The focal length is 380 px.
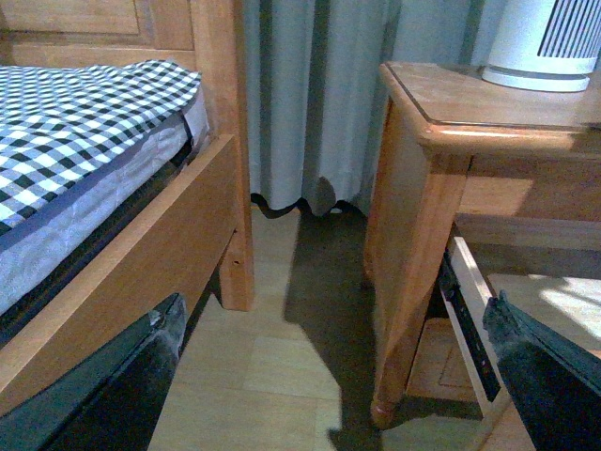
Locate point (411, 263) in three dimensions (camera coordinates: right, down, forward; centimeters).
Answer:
(12.5, 3.7, 42.0)

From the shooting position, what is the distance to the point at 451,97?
0.434m

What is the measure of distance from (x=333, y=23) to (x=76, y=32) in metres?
0.516

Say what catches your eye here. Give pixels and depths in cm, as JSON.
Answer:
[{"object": "wood-look floor", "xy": [282, 347], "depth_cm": 72.0}]

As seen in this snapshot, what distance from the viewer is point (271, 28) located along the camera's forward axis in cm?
84.2

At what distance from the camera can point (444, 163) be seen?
0.353 metres

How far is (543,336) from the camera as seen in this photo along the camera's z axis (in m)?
0.083

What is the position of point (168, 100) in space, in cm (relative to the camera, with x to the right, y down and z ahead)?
(-15.2, -15.1, 43.1)

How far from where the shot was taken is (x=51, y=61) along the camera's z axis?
0.570 m

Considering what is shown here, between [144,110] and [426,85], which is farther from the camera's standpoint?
[426,85]

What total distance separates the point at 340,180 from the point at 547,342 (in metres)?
0.987

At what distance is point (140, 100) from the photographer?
1.317 ft

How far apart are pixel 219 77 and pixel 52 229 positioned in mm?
364

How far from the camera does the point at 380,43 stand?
0.871 metres

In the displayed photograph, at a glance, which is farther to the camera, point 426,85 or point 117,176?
point 426,85

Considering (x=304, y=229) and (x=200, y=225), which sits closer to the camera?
(x=200, y=225)

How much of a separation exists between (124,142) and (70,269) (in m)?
0.124

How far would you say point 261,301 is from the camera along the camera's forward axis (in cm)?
82.8
